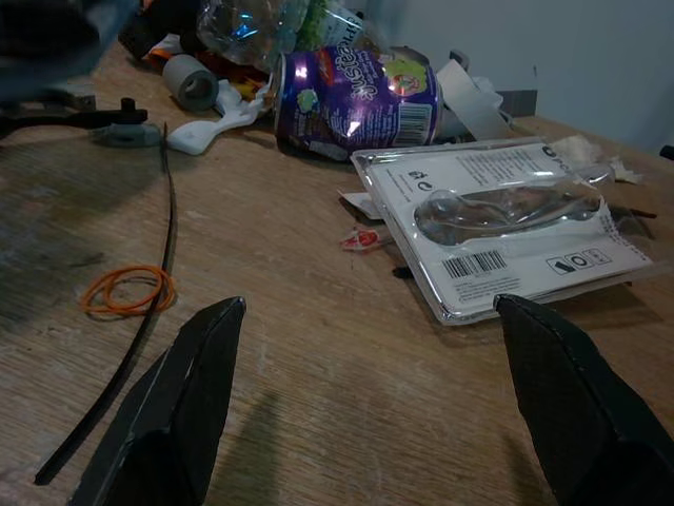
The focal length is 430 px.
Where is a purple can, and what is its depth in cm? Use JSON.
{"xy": [344, 99], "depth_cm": 26.0}
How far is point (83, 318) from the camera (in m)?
0.147
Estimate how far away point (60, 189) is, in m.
0.212
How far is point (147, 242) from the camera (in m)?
0.190
